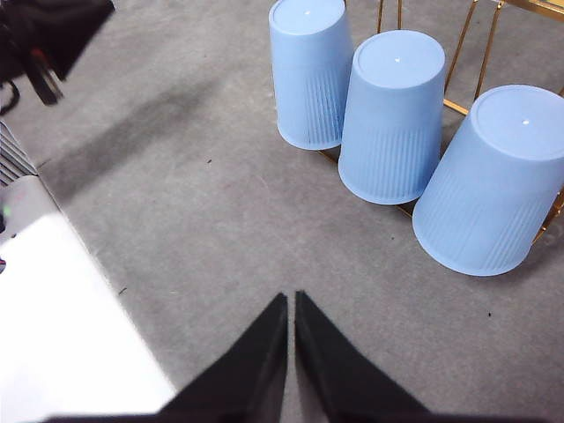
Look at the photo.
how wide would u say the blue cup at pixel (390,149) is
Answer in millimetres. 63 mm.
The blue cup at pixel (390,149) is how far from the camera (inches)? 11 in.
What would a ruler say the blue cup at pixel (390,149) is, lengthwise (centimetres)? 12 cm.
